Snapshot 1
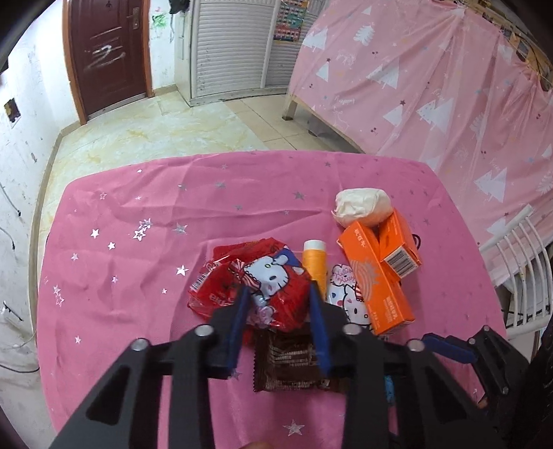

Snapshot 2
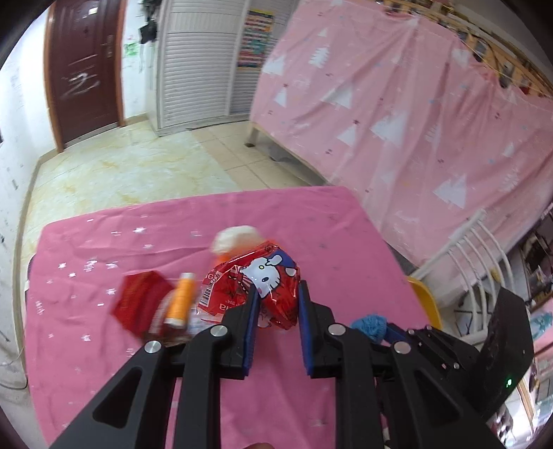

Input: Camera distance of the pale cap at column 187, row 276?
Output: Depth: 20.3 centimetres.
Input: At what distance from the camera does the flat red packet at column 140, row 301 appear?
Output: Approximately 17.6 centimetres.
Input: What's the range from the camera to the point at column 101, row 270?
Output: 19.9 centimetres or so.
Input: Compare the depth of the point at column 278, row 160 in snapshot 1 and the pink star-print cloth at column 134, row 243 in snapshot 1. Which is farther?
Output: Probably the point at column 278, row 160 in snapshot 1.
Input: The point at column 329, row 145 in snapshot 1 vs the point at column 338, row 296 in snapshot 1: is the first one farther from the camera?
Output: yes
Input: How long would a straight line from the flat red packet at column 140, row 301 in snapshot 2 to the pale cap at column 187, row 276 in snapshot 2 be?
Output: It's about 5.7 centimetres.
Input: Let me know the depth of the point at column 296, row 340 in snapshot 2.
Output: It's 21.0 centimetres away.
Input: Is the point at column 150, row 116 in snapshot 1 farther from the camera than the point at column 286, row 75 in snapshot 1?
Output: no
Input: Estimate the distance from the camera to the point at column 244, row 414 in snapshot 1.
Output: Looks like 9.9 centimetres.
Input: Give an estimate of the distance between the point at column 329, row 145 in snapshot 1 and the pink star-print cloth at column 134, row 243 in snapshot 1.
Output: I get 165.4 centimetres.
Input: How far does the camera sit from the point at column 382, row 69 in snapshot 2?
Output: The camera is 88.7 centimetres from the point at column 382, row 69 in snapshot 2.
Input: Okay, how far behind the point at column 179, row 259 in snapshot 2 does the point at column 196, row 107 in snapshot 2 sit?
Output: Close to 154.5 centimetres.
